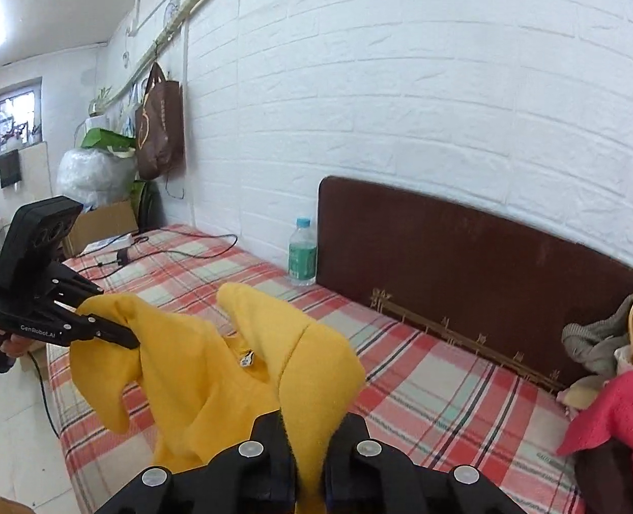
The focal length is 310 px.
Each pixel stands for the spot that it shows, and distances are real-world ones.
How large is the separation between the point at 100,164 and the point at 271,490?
1454 millimetres

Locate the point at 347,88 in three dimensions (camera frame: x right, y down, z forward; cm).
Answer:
(6.2, -33.8, 55.9)

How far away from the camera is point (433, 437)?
32.9cm

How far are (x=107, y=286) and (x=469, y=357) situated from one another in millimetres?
862

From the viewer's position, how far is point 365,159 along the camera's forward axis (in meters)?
0.582

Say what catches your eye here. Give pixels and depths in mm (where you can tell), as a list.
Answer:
- capped water bottle (304, 258)
- brown tote bag (161, 128): 935 mm
- headboard (461, 255): 476 mm

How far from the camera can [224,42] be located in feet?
2.482

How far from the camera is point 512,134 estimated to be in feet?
1.265

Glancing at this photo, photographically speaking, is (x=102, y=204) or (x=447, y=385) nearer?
(x=447, y=385)

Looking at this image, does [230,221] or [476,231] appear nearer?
[476,231]

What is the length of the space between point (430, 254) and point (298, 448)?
491 millimetres

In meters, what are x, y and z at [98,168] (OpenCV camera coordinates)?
(-0.924, -0.424, 1.084)

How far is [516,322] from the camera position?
0.424 metres

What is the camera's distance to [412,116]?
49.1cm

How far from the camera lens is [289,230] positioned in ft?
2.564

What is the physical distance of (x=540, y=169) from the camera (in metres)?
0.368

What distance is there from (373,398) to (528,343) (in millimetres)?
274

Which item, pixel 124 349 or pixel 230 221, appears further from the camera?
pixel 230 221
